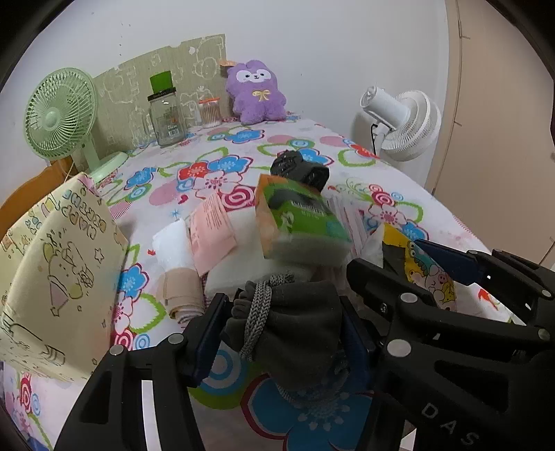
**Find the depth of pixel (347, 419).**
3.2 inches

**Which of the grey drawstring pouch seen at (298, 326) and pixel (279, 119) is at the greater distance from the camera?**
pixel (279, 119)

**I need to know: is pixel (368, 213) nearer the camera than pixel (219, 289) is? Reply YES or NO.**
NO

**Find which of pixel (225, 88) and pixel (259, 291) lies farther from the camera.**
pixel (225, 88)

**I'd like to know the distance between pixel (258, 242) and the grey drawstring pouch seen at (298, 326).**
3.0 inches

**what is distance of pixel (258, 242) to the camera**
5.8 inches

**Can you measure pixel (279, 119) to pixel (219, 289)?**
18.7 inches

